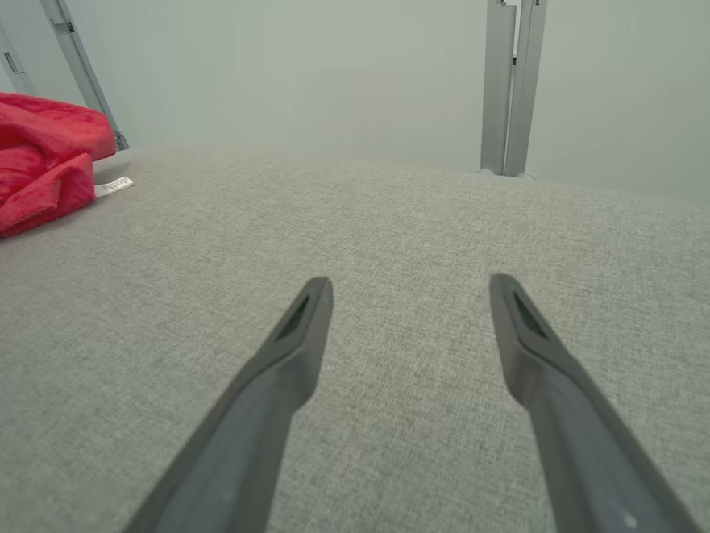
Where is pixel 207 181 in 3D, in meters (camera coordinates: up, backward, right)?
(0.073, -0.349, -0.124)

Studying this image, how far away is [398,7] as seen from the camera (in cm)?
55.1

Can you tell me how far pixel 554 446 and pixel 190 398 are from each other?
0.456ft

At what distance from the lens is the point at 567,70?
481 millimetres

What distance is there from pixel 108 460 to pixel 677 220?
1.010ft

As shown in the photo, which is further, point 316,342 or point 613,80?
point 613,80

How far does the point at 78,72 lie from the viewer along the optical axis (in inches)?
39.35

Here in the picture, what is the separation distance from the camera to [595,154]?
0.518 meters

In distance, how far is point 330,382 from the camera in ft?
0.515

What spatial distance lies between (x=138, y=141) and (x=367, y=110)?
2.271 feet

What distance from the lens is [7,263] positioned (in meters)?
0.278

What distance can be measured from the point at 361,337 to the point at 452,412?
51 mm

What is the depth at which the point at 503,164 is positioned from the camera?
0.597 meters

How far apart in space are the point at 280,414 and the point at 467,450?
0.078 m

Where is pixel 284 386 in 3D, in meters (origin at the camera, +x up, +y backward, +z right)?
(-0.024, -0.081, -0.014)

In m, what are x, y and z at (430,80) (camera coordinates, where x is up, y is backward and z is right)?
(0.282, -0.583, 0.115)

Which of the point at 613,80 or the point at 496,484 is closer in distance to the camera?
the point at 496,484

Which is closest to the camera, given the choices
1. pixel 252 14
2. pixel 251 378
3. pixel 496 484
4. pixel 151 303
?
pixel 251 378

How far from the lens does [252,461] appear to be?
2.61 inches

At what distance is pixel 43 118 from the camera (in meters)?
0.351

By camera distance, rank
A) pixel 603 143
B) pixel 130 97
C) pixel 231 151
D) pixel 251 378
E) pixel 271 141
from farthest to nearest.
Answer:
pixel 130 97
pixel 271 141
pixel 603 143
pixel 231 151
pixel 251 378

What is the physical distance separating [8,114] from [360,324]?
33.7 cm

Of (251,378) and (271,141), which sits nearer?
(251,378)
